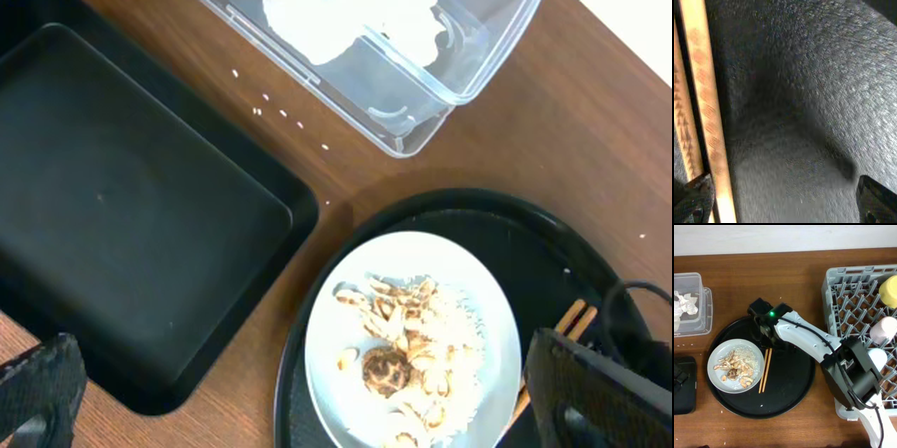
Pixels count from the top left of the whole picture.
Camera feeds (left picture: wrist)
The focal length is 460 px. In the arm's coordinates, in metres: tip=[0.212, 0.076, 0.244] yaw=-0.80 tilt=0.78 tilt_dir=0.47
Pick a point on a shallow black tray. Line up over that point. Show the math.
Shallow black tray: at (98, 208)
Going straight down, the gripper lands at: (205, 332)
Offset right in the image ≈ -0.083 m
Offset up in the image ≈ 0.086 m
Image right, in the arm's axes = (cos(yaw), sin(yaw)) = (cos(-0.80), sin(-0.80)) = (0.697, -0.717)
Image up, in the arm's axes = (-sin(yaw), cos(yaw)) = (0.717, 0.697)
Move = offset right · image right + offset up · image up = -0.083 · (0.697, -0.717) + 0.086 · (0.717, 0.697) = (0.004, 0.119) m
New position = tip + move = (0.212, 0.076) + (0.004, 0.119) = (0.216, 0.195) m
Length of the move = √(0.004² + 0.119²) = 0.119 m
Lined up already (within 0.02 m)? 0.119 ≥ 0.02, so no
